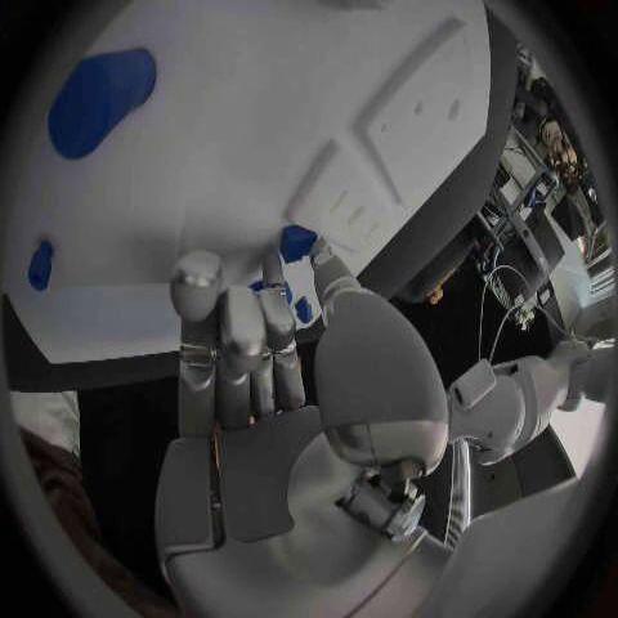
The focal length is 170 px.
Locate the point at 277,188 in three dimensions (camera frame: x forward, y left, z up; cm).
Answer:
(9.3, 1.6, 5.7)

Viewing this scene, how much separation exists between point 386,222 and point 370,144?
0.319ft

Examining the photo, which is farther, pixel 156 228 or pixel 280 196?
pixel 280 196

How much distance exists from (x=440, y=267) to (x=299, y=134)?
1381 millimetres

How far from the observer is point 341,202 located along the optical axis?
11.8 cm

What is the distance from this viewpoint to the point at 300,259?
0.440 ft

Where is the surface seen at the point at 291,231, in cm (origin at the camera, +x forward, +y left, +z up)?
(12.0, 0.9, 4.5)

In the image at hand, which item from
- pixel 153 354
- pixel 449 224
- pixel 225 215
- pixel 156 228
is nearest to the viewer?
pixel 156 228

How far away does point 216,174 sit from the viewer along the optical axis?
0.069 m

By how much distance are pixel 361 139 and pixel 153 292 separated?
0.165 meters

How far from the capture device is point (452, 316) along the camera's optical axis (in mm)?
2044

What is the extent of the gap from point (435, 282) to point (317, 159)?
1.419 m

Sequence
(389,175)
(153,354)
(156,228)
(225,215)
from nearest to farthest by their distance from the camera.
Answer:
(156,228) < (225,215) < (389,175) < (153,354)

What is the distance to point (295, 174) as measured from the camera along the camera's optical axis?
9.1cm

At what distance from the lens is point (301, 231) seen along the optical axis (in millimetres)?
123

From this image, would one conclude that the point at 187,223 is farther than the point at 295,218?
No

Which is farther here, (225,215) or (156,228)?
(225,215)

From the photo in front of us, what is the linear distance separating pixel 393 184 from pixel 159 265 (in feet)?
0.620

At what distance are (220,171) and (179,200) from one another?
23mm

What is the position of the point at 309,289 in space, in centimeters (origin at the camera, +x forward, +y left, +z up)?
(21.2, -0.6, 1.9)

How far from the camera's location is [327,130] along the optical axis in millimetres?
76

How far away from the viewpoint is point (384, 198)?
5.45 inches

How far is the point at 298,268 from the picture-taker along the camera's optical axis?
16.8cm
